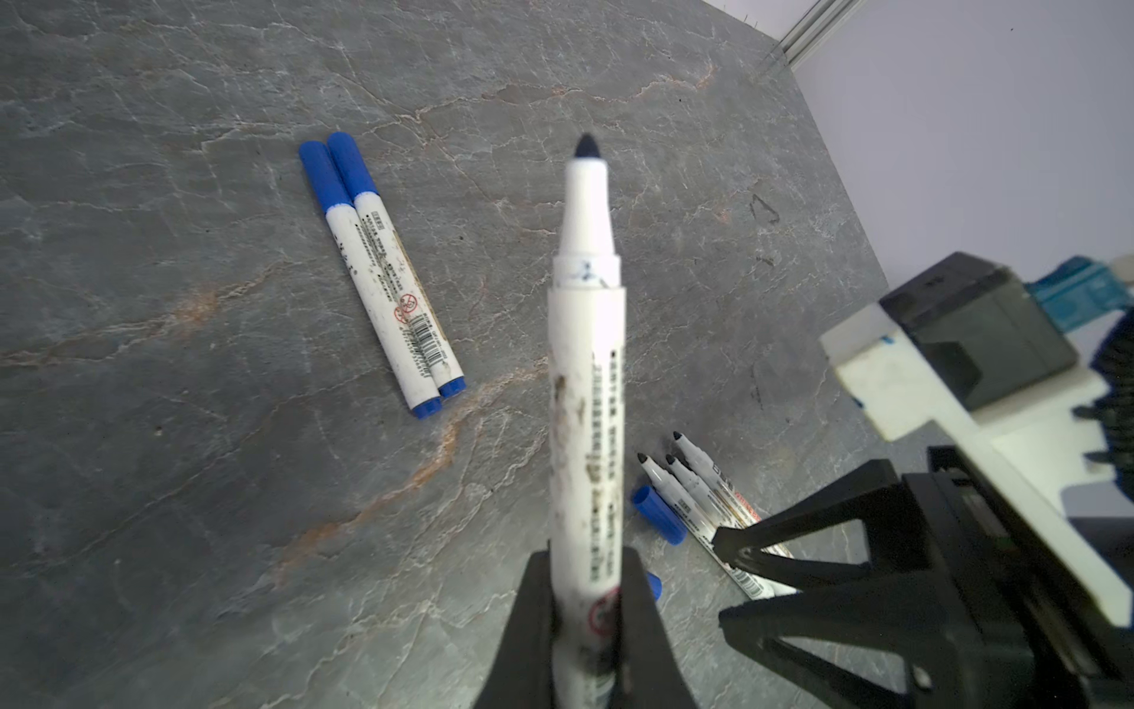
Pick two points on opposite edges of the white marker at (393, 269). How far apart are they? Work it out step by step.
Actual span ≈ 13.7 cm
Endpoints: (331, 135), (452, 395)
Apparent span = √((452 - 331)² + (395 - 135)²) = 287 px
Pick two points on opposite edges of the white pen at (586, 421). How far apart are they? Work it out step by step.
Actual span ≈ 1.2 cm
Endpoints: (550, 421), (623, 421)
Apparent span = 623 - 550 = 73 px
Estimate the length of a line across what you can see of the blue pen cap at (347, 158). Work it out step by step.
Actual span ≈ 3.3 cm
Endpoints: (335, 132), (363, 191)
Apparent span = √((363 - 335)² + (191 - 132)²) = 65 px
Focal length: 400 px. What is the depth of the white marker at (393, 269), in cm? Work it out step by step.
Depth = focal length × actual span / apparent span = 400 × 13.7 / 287 = 19.1 cm
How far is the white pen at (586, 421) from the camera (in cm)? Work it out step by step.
Depth = focal length × actual span / apparent span = 400 × 1.2 / 73 = 6.6 cm
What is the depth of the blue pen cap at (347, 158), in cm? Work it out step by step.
Depth = focal length × actual span / apparent span = 400 × 3.3 / 65 = 20.3 cm
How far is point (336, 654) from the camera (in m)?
0.15
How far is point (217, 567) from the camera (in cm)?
14.2
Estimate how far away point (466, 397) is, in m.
0.20
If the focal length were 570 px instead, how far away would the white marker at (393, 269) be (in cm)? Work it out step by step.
Depth = focal length × actual span / apparent span = 570 × 13.7 / 287 = 27.2 cm
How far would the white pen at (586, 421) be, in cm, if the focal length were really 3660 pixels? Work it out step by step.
Depth = focal length × actual span / apparent span = 3660 × 1.2 / 73 = 60.2 cm
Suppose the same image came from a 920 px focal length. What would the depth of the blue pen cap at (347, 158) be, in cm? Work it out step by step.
Depth = focal length × actual span / apparent span = 920 × 3.3 / 65 = 46.7 cm
